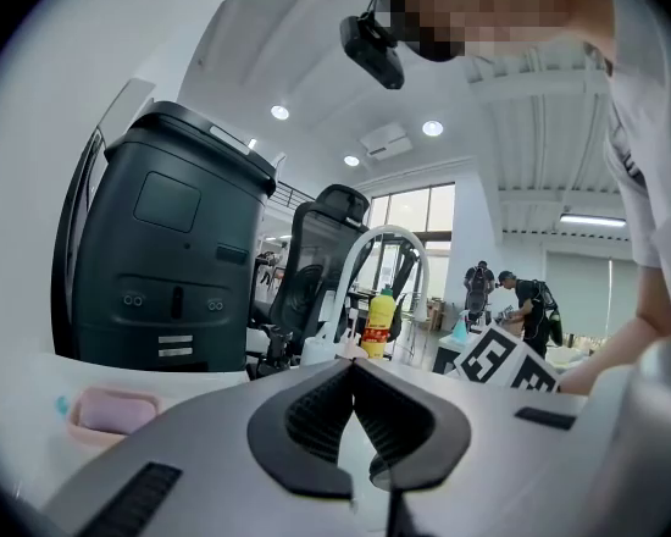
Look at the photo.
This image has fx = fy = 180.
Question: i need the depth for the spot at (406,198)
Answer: ~5.41m

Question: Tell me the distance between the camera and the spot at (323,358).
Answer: ~0.28m

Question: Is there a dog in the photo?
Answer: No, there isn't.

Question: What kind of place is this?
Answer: A bright indoor workspace

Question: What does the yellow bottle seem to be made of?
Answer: Plastic

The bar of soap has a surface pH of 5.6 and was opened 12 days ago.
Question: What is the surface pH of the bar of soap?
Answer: The bar of soap has a surface pH of 5.6.

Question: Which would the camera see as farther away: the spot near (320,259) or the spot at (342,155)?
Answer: the spot at (342,155)

